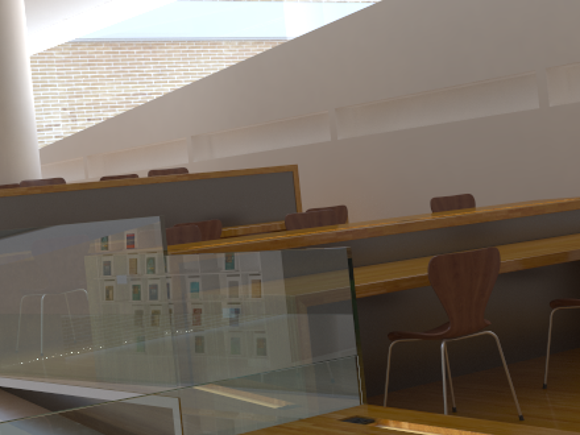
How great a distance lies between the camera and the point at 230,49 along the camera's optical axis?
1100 centimetres

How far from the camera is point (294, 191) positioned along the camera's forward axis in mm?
8943

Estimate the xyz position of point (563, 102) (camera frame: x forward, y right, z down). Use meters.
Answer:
(8.07, 1.85, -0.78)

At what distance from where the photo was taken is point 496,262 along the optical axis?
466 cm

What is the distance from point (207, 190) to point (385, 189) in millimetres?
1603

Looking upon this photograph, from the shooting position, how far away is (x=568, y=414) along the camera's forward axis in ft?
15.5

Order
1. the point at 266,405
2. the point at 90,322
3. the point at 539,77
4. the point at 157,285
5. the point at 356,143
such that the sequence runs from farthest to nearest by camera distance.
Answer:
the point at 356,143
the point at 539,77
the point at 90,322
the point at 157,285
the point at 266,405

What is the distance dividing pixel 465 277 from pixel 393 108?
16.6 ft

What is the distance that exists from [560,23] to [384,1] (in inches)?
67.3

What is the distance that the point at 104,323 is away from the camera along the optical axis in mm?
5279

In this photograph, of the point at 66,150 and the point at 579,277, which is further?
the point at 66,150

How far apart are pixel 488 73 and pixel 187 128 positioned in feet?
12.9

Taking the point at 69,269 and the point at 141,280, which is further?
the point at 69,269

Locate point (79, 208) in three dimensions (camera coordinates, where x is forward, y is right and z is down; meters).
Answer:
(7.81, -1.42, -0.06)

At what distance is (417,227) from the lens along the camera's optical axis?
19.0 feet

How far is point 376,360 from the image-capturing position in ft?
18.2

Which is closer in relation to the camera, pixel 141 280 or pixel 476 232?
pixel 141 280

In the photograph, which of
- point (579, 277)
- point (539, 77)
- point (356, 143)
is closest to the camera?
point (579, 277)

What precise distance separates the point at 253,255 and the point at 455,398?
1.36 metres

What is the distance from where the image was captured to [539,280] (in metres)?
6.25

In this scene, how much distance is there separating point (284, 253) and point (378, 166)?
16.8 feet

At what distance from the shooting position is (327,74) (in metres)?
9.74

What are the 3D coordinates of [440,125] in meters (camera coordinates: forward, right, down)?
(8.78, 1.11, -0.68)
